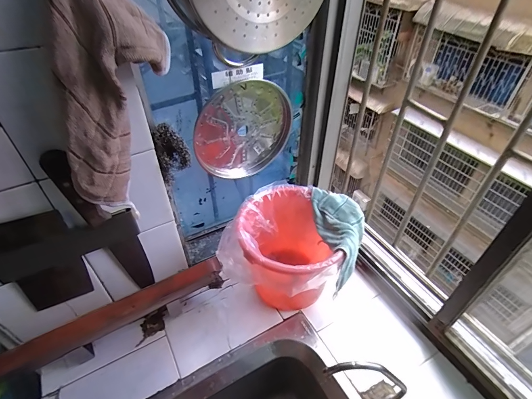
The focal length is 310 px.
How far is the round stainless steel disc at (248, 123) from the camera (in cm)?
66.8
